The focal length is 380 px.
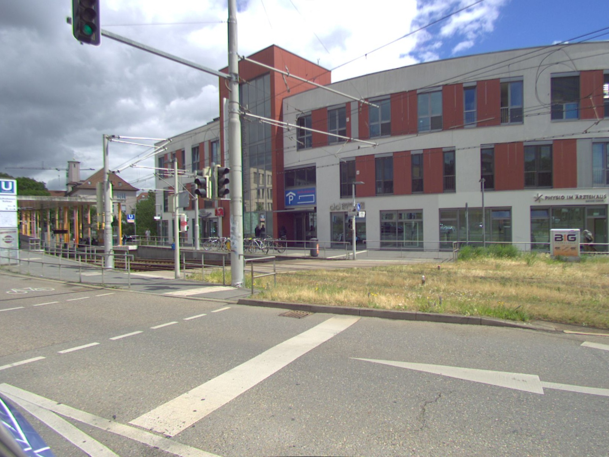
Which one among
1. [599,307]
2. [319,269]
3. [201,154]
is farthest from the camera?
[201,154]

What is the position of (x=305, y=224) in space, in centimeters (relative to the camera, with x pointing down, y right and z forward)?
(-31, 6, 3187)

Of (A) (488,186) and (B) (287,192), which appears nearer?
(A) (488,186)

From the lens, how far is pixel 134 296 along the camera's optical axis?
9.47m

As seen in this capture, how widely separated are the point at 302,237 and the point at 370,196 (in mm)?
7485

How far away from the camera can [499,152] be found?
23.6 meters

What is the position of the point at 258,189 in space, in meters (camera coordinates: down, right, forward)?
(-3.33, -4.00, 33.18)

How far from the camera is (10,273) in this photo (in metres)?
16.3

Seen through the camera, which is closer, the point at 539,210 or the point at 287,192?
the point at 539,210

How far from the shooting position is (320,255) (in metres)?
23.9

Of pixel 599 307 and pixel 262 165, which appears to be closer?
pixel 599 307

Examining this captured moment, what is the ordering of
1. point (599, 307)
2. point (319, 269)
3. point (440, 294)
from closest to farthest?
point (599, 307) < point (440, 294) < point (319, 269)

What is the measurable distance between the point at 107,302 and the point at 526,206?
76.6 feet

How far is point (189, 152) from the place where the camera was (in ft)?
139

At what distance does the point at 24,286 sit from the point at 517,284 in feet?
47.2

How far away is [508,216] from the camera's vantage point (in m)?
23.7

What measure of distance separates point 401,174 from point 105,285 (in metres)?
19.8

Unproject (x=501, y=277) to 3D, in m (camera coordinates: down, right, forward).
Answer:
(1.47, 6.16, 11.76)

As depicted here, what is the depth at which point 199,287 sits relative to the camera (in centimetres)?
1110

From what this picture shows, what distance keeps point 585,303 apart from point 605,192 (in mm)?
19674

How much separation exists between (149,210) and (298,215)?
4365cm

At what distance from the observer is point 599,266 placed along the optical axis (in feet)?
44.6

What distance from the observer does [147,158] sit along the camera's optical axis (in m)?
19.2
